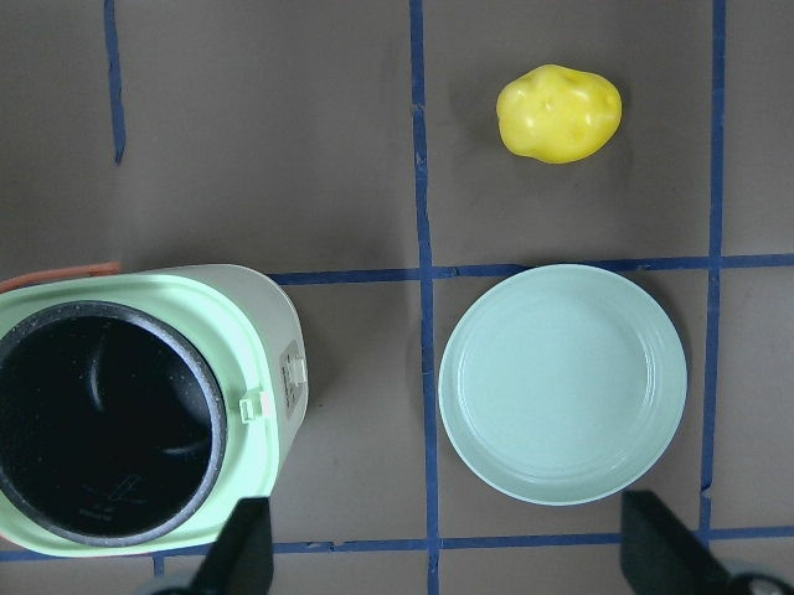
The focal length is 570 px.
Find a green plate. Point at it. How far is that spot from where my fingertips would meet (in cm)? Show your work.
Where the fingertips would meet: at (443, 509), depth ≈ 16.0 cm
Green plate: at (563, 377), depth ≈ 48.4 cm
Ahead = object depth - fingertip depth = 48.4 - 16.0 = 32.4 cm
Right of the fingertips ≈ 12.4 cm
Down from the fingertips ≈ 1.1 cm
Total distance = √(ahead² + right² + down²) = √(32.4² + 12.4² + 1.1²) = 34.7 cm
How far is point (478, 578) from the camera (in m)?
0.515
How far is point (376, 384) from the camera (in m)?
0.494
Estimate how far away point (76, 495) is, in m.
0.357
